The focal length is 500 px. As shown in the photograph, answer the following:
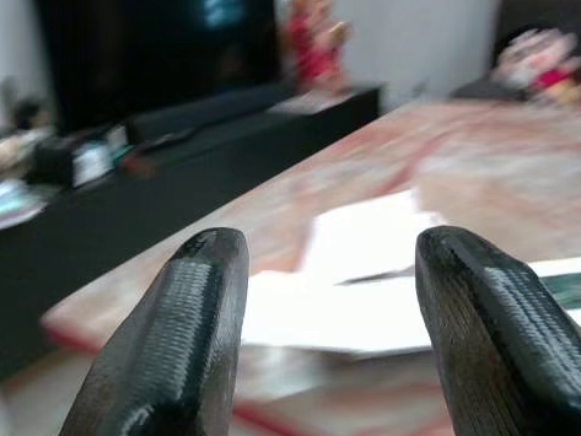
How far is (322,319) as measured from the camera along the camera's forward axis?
28.5 cm

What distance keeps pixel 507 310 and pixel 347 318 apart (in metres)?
0.226

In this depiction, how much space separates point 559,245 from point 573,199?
115 mm

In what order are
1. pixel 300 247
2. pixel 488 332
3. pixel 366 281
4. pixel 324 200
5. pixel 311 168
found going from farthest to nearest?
pixel 311 168 → pixel 324 200 → pixel 300 247 → pixel 366 281 → pixel 488 332

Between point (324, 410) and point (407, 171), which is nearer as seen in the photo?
point (324, 410)

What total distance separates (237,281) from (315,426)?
0.675 feet

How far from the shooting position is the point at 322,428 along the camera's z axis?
0.879 ft

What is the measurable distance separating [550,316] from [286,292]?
249 mm

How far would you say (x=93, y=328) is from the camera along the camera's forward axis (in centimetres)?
36.3

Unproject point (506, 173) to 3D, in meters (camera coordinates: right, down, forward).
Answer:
(0.265, -0.055, 0.606)

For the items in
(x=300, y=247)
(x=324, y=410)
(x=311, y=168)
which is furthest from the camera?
(x=311, y=168)

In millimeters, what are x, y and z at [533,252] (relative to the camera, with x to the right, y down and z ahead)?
(206, 29, 419)

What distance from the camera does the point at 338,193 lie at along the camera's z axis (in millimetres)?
573

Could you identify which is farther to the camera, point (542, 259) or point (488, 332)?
point (542, 259)

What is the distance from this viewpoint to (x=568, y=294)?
0.970 ft

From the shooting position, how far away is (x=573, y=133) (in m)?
0.802

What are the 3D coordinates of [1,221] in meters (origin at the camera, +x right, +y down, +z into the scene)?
(-0.534, 0.006, 0.923)

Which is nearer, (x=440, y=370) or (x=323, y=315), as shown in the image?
(x=440, y=370)

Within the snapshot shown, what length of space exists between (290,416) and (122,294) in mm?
191

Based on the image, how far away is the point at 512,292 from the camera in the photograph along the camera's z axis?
69 millimetres

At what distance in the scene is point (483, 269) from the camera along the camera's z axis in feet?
0.247

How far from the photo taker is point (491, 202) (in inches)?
20.57

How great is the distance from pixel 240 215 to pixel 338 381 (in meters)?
0.267
